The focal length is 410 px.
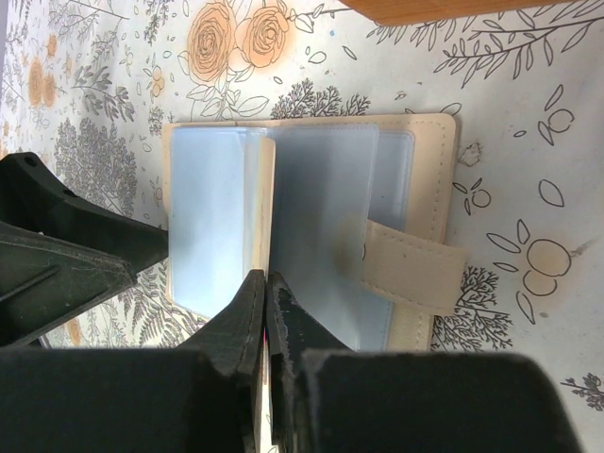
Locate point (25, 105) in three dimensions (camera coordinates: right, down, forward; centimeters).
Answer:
(-29.1, -12.8, 40.5)

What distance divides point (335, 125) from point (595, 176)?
83mm

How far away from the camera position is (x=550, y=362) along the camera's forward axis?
0.12 m

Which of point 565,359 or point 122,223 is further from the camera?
point 122,223

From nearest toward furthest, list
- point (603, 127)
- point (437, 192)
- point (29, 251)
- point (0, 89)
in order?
point (603, 127) < point (437, 192) < point (29, 251) < point (0, 89)

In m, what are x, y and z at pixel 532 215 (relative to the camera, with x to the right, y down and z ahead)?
(0.065, -0.003, 0.121)

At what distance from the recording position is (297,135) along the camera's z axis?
0.17 m

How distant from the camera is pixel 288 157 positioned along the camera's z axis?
16.9 cm

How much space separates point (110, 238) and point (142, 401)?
21.9 centimetres

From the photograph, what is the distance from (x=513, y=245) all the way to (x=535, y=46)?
0.06 metres

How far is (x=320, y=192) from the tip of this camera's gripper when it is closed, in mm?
40

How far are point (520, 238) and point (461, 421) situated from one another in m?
0.11

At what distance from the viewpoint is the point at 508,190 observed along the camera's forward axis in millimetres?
125

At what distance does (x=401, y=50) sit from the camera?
0.14 meters

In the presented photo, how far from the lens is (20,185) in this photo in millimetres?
228

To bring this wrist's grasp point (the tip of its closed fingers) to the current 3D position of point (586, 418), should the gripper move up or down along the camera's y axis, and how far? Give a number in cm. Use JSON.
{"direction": "down", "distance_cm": 3.2}

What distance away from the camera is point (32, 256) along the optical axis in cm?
17.8

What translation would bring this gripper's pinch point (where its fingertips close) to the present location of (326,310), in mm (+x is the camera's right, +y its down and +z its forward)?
(22, 13, 13)

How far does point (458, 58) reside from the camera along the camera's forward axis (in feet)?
0.43

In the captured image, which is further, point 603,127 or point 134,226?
point 134,226

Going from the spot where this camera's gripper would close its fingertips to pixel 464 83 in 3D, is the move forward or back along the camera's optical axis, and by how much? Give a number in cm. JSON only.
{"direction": "back", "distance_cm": 1.8}

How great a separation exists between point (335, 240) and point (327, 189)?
2.0 cm

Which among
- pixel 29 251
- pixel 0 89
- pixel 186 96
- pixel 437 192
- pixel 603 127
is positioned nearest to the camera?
pixel 603 127

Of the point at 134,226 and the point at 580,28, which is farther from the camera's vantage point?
the point at 134,226

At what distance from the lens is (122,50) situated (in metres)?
0.27

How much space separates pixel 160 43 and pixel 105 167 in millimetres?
105

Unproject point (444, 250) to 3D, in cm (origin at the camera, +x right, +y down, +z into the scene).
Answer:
(4.5, 0.8, 13.4)
